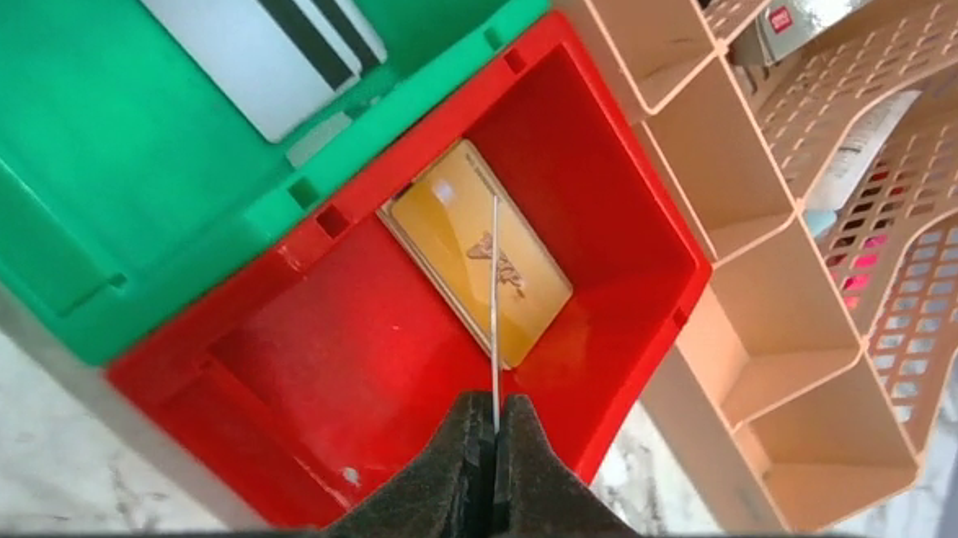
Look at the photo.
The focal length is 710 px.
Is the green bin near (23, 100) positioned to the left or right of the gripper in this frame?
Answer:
left
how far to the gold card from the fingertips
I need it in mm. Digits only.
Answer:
152
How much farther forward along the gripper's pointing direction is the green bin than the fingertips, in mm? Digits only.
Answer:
99
